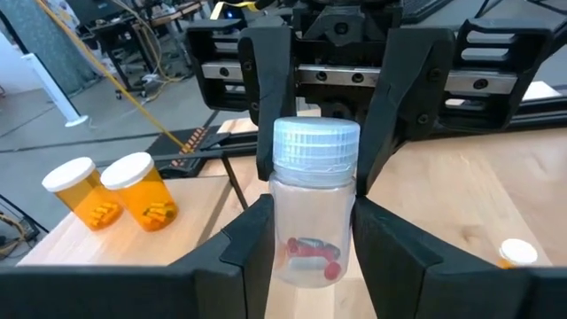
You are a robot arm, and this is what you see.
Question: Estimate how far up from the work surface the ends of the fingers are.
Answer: The drop is 247 mm.

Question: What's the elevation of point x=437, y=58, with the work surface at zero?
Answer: It's 276 mm up.

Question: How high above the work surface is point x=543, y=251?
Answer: Its height is 0 mm.

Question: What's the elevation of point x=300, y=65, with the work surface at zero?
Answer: Its height is 275 mm.

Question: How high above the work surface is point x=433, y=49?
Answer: Its height is 280 mm.

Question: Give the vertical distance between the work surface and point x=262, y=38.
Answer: Its height is 296 mm.

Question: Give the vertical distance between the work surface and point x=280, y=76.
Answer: It's 283 mm up.

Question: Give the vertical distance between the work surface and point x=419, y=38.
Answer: It's 285 mm up.

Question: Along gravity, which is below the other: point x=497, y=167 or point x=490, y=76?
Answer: Point x=497, y=167 is lower.

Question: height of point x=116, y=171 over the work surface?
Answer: It's 209 mm up.

